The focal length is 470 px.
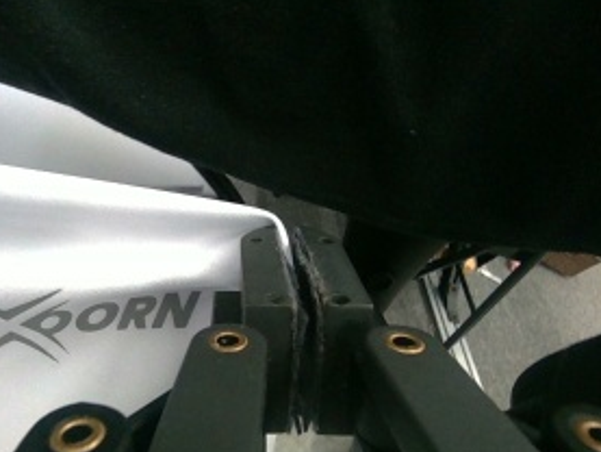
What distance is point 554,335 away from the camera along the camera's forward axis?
148.5 cm

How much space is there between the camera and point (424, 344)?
7.5cm

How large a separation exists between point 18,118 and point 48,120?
0.015 m

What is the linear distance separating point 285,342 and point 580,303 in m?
1.856

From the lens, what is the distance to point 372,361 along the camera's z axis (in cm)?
7.0

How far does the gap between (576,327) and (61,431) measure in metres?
1.776

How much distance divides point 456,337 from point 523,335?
390mm

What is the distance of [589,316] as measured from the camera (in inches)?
64.79

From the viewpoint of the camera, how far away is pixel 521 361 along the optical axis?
4.387 ft

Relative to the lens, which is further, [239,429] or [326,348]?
[326,348]

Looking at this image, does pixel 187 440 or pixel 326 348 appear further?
pixel 326 348

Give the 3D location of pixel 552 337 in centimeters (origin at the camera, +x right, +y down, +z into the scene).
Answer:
(73.4, 33.1, 147.1)

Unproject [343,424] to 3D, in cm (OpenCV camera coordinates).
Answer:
(0.8, 3.6, 8.5)

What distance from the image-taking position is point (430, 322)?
120.6 centimetres

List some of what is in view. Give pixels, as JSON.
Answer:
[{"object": "grey printed logo", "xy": [40, 322]}]

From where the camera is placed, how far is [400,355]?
7.1 cm

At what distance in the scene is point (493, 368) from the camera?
1266 millimetres
